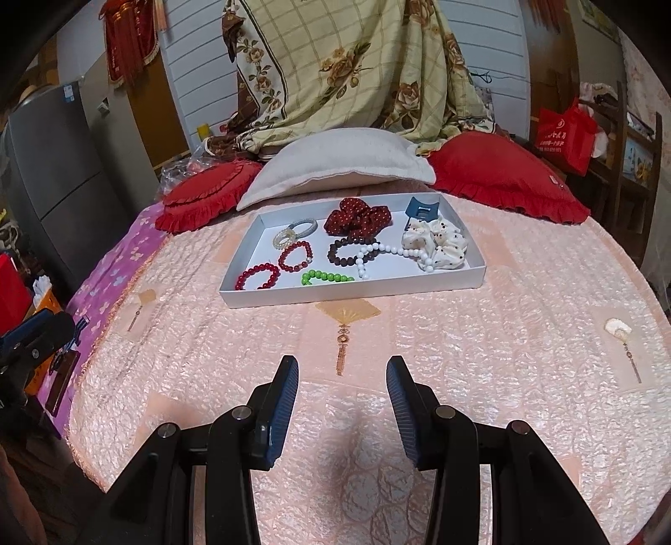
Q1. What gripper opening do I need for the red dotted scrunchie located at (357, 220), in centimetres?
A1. Roughly 9.2 cm.

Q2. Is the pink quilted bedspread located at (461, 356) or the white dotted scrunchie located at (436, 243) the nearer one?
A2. The pink quilted bedspread is the nearer one.

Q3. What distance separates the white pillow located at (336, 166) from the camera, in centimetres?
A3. It's 46.2 cm away.

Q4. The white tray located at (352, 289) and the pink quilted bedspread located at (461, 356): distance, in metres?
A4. Roughly 0.141 m.

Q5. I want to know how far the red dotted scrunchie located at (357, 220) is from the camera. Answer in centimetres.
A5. Its depth is about 38.2 cm.

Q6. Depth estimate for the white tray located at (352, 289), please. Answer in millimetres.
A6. I'd say 296 mm.

